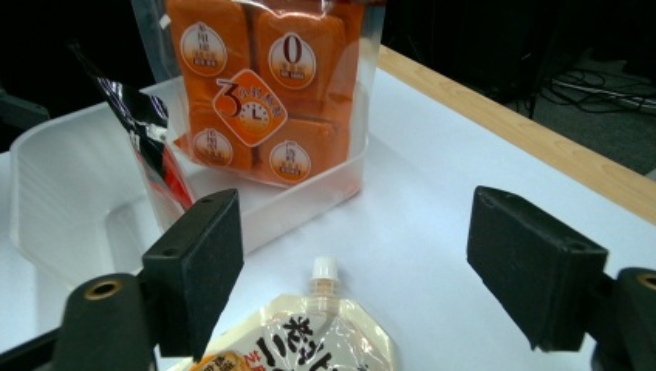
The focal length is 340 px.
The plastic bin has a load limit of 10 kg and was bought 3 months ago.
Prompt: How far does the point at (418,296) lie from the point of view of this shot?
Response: about 229 millimetres

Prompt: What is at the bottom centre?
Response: It is a spouted pouch with printed writing on it.

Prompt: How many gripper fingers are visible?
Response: There are two gripper fingers.

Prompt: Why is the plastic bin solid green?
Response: It isn't green; it's translucent white.

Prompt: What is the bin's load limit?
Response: 10 kg

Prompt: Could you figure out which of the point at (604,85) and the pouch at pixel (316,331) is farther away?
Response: the point at (604,85)

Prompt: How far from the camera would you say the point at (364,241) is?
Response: about 264 millimetres

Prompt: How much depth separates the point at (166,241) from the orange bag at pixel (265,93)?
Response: about 181 millimetres

